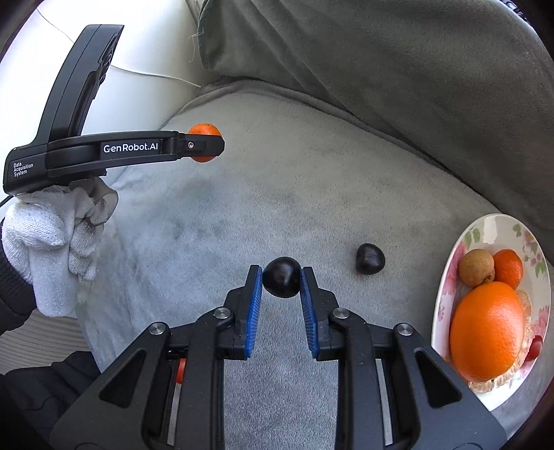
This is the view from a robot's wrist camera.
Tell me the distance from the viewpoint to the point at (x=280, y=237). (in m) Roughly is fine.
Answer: about 0.19 m
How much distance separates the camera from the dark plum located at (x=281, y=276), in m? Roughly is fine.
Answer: about 0.12 m
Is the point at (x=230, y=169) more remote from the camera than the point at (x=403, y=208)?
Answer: yep
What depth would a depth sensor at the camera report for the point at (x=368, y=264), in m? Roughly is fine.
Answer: about 0.15 m
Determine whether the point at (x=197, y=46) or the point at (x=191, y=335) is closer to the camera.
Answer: the point at (x=191, y=335)
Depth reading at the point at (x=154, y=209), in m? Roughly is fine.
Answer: about 0.23 m
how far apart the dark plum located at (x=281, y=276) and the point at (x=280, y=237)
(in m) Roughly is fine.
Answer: about 0.07 m
